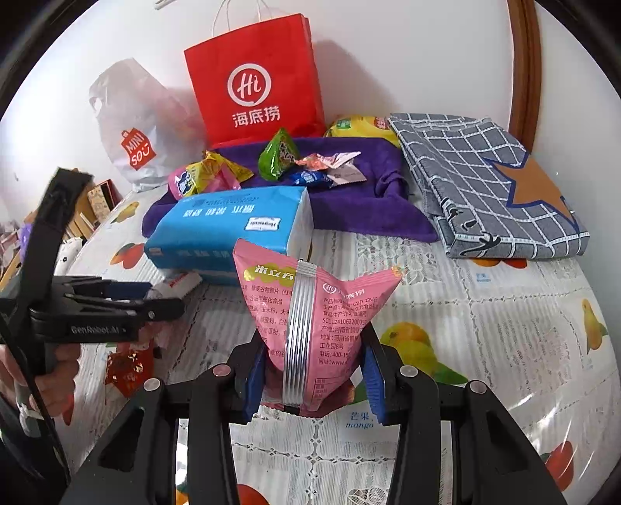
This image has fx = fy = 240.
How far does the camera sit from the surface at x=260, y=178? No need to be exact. 36 cm
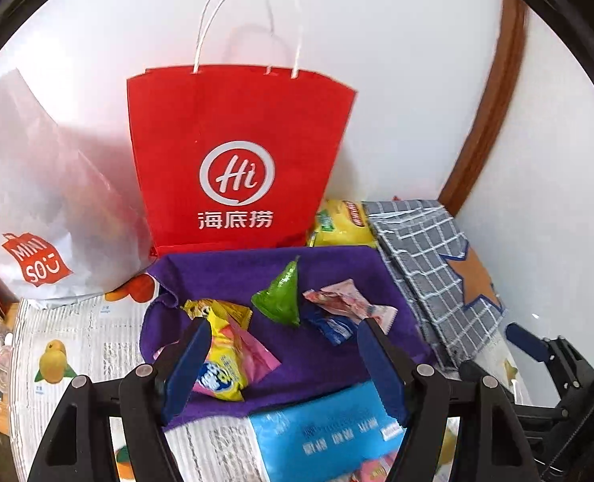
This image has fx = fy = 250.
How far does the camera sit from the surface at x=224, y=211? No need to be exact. 29 cm
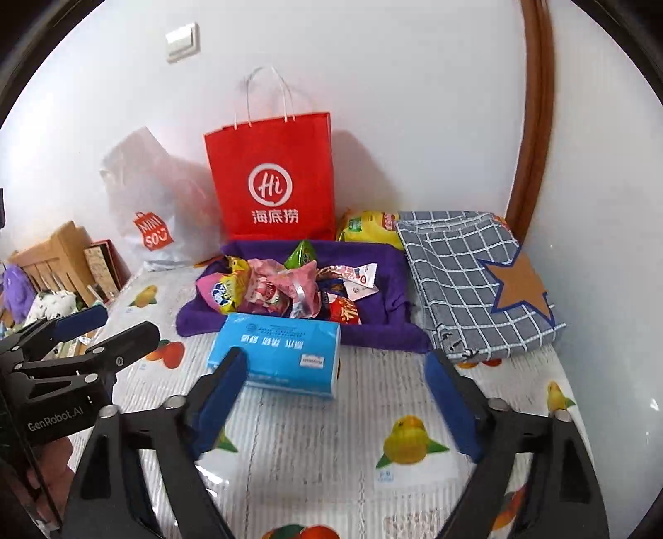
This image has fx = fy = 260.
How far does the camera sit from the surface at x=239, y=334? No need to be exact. 29 cm
